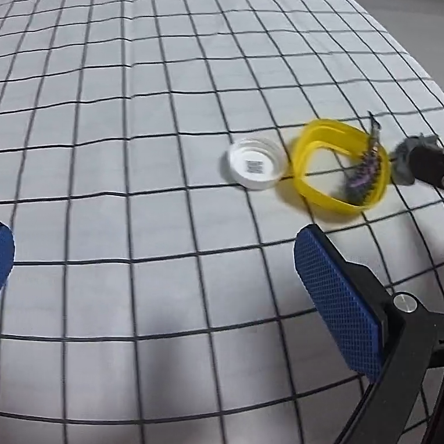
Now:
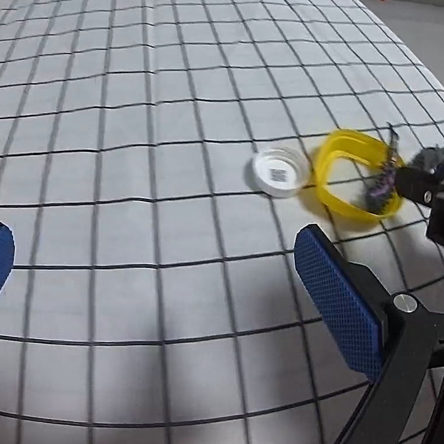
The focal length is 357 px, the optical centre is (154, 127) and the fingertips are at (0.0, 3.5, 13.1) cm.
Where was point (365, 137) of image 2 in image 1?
[345, 127]
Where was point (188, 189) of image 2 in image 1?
[162, 182]
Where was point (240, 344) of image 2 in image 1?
[213, 340]
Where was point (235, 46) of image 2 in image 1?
[213, 37]
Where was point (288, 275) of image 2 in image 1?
[265, 269]
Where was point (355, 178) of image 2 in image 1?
[335, 169]
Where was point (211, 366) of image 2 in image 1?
[186, 362]
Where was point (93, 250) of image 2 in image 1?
[66, 246]
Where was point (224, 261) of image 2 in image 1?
[198, 256]
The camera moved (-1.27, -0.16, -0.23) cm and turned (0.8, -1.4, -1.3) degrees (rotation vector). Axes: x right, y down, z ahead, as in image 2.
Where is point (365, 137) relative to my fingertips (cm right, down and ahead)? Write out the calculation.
In image 1: (345, 127)
Lens distortion: too large to triangulate
Depth by eye ≈ 23.8 cm
Right of the camera ≈ 16.0 cm
Down from the camera ≈ 0.8 cm
Offset = (right, down, depth) − fingertips = (16.0, 0.8, 23.8) − (0.0, 3.5, 13.1) = (16.0, -2.7, 10.7) cm
Between the fingers? no
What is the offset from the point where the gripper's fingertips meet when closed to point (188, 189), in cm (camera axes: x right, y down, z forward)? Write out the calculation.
In image 1: (162, 182)
Lens distortion: small
Without the rotation = (162, 182) rotated by (-0.8, 1.4, 1.3) degrees = (169, 187)
Shift in x = 169 − 188 = -19 px
Pixels from centre = 169 − 154 = 15 px
Depth = (focal length × move right − pixels from centre × move ahead) / shift = (357 × (-1.27) − 15 × (-0.23)) / (-19) = (-453.39 − (-3.45)) / (-19) = -449.94 / (-19) = 23.7 cm
Right of the camera = (x − centre x) × depth / focal length = (188 − 154) × 23.7 / 357 = 2.3 cm
Down from the camera = (y − centre y) × depth / focal length = (189 − 127) × 23.7 / 357 = 4.1 cm
Offset = (right, down, depth) − fingertips = (2.3, 4.1, 23.7) − (0.0, 3.5, 13.1) = (2.3, 0.6, 10.6) cm
Between the fingers? no
